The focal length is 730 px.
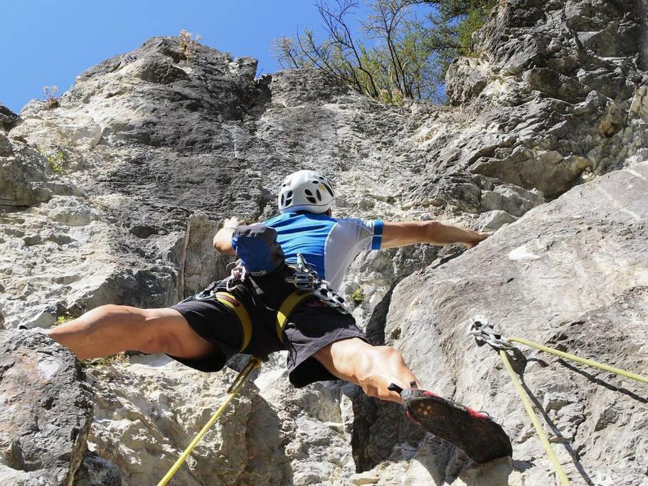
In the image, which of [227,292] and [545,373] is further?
[227,292]

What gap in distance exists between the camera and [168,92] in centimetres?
697

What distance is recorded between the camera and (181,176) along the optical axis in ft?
19.3

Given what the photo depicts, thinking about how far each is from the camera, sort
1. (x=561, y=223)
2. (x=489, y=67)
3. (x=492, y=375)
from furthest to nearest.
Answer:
(x=489, y=67) > (x=561, y=223) > (x=492, y=375)

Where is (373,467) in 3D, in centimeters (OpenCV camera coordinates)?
(25, 113, 366)

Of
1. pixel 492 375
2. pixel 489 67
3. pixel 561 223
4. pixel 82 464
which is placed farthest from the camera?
pixel 489 67

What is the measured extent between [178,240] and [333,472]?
205 cm

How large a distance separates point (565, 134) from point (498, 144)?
1.75 feet

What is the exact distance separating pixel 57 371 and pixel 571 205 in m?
3.07

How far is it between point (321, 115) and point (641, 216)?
12.9ft

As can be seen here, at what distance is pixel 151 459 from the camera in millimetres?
3519

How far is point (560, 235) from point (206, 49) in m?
5.31

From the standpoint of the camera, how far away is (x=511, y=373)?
298cm

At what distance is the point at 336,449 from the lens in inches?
160

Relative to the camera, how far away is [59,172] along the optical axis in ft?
18.0

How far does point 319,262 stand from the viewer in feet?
12.9

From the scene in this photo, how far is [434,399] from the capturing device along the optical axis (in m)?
2.53

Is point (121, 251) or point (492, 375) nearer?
point (492, 375)

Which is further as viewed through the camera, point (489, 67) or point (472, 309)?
point (489, 67)

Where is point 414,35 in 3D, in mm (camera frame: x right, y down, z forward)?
(1542, -3536, 12439)

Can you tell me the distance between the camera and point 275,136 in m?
6.80

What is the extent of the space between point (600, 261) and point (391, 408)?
1320 mm

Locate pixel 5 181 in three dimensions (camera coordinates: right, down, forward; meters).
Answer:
(-2.24, -0.43, 5.08)
